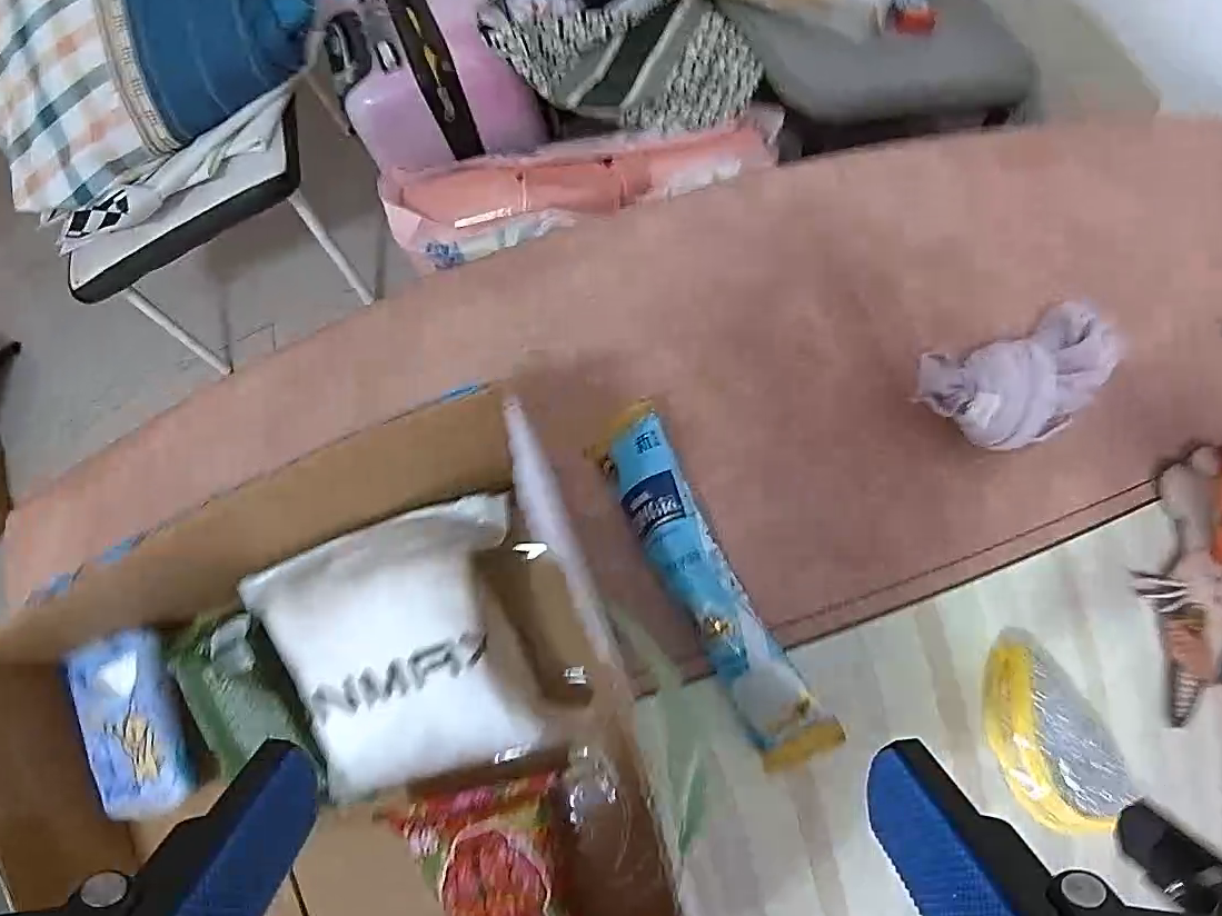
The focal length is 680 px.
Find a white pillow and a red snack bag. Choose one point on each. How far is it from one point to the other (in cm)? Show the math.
White pillow: at (407, 665), depth ≈ 24.8 cm
Red snack bag: at (482, 846), depth ≈ 26.1 cm
Difference in the image plane ≈ 8.3 cm
Depth difference = 26.1 − 24.8 = 1.3 cm
Distance = √(difference in the image plane² + depth difference²) = √(8.3² + 1.3²) = 8.4 cm
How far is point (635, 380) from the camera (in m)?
0.32
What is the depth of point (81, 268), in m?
0.77
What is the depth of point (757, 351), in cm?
31.2
